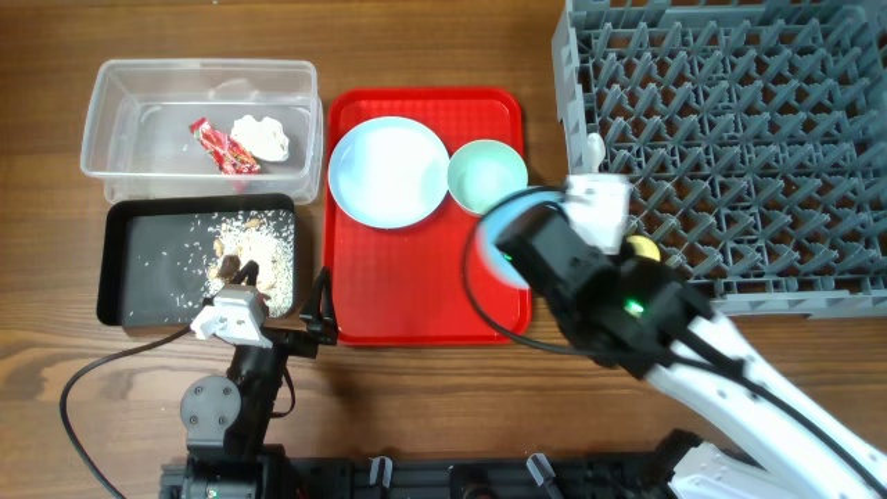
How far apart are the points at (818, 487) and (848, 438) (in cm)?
3.8
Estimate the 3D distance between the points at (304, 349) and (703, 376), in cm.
41.9
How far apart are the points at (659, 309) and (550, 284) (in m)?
0.099
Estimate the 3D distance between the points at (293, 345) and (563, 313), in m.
0.301
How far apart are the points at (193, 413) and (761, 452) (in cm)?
47.4
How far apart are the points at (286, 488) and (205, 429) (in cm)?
16.4
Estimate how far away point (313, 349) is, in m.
0.715
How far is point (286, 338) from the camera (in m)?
0.670
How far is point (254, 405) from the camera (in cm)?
62.8
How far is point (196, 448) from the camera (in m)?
0.574
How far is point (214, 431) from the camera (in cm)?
57.8
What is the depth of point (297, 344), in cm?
67.6
